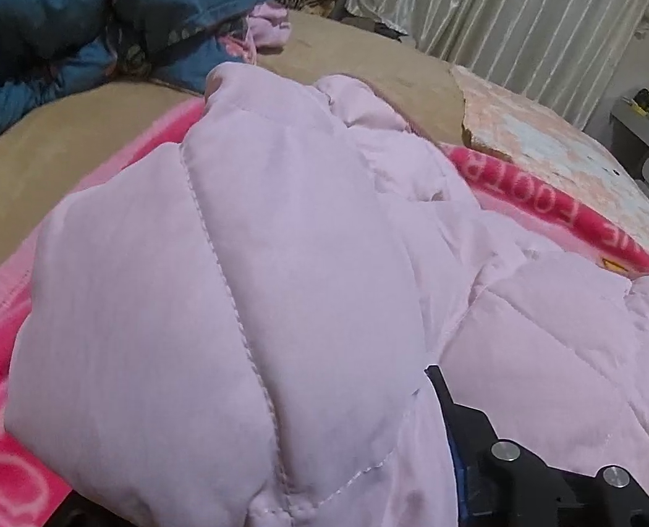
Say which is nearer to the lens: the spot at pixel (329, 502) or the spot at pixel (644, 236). the spot at pixel (329, 502)
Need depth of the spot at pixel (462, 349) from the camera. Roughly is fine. 117mm
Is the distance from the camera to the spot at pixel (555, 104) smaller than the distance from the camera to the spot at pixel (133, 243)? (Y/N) N
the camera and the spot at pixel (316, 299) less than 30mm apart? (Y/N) N
